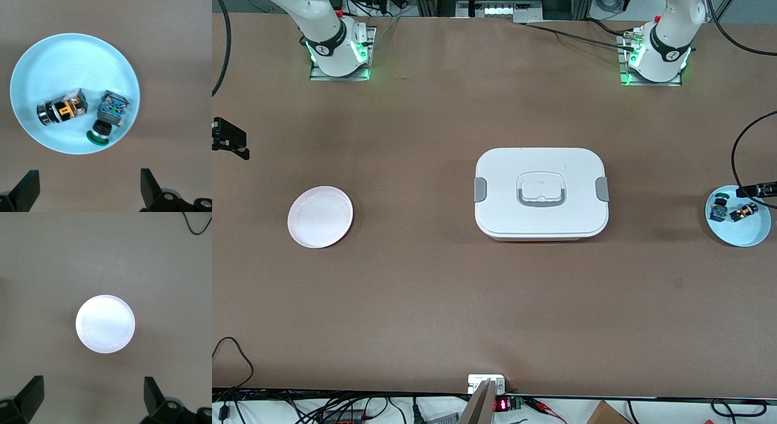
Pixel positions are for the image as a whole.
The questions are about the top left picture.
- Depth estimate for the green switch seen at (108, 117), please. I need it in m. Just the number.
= 0.247
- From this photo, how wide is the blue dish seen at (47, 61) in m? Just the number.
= 0.184
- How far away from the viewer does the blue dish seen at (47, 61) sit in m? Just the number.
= 0.243
